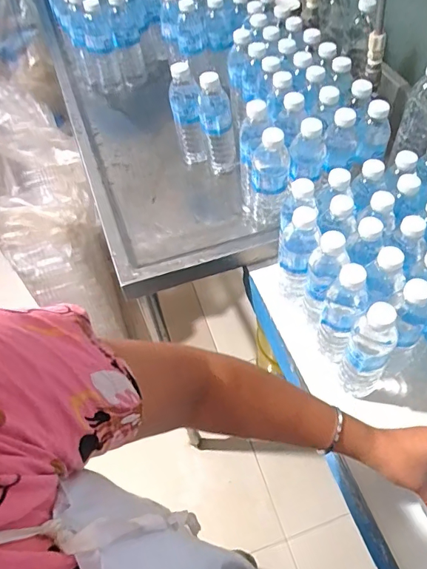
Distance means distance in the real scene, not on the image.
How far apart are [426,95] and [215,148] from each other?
1.213 feet

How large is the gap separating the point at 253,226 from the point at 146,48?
1.964 ft

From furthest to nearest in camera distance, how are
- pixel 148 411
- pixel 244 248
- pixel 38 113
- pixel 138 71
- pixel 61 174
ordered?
pixel 38 113, pixel 61 174, pixel 138 71, pixel 244 248, pixel 148 411

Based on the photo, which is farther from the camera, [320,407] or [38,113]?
[38,113]

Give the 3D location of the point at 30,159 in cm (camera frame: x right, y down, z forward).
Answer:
(-59.7, -40.3, 157.3)

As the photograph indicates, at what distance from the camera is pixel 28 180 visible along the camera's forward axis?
5.387ft

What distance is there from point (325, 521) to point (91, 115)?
1265 mm

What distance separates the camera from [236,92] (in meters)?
0.919

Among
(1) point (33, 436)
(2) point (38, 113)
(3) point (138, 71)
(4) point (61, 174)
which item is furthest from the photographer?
(2) point (38, 113)

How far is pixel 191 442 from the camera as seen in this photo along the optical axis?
4.510ft

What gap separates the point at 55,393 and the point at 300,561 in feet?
4.045

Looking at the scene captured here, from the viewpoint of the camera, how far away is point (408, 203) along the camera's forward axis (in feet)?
2.160

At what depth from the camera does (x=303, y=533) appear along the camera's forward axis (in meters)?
1.209

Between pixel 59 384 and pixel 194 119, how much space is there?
2.306 ft

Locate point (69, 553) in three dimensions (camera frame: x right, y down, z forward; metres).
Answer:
(-0.065, 0.123, 0.195)

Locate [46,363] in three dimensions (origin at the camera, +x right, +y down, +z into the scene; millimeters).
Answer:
(-86, 43, 237)

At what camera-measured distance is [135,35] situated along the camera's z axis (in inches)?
42.73

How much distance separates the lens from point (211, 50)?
1022 mm

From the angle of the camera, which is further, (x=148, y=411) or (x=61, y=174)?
(x=61, y=174)

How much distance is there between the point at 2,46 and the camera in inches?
84.08

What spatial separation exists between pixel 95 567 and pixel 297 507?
1.235 m

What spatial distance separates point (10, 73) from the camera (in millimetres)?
2108
